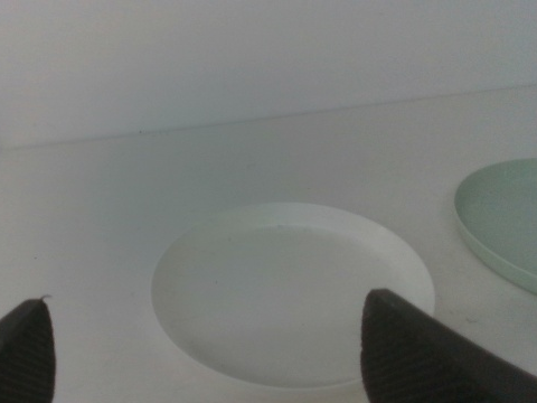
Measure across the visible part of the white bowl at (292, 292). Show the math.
Real span ≈ 17.8 cm
Edges: (151, 296), (434, 296)
Span in the image = 434 - 151 = 283 px
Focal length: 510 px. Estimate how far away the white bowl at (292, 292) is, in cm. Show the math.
Depth = focal length × real span / span in the image = 510 × 17.8 / 283 = 32.1 cm
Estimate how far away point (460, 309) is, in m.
0.32
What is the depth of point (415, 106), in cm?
59.6
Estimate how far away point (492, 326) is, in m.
0.31
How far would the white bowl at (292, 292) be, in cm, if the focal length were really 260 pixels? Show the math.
Depth = focal length × real span / span in the image = 260 × 17.8 / 283 = 16.4 cm
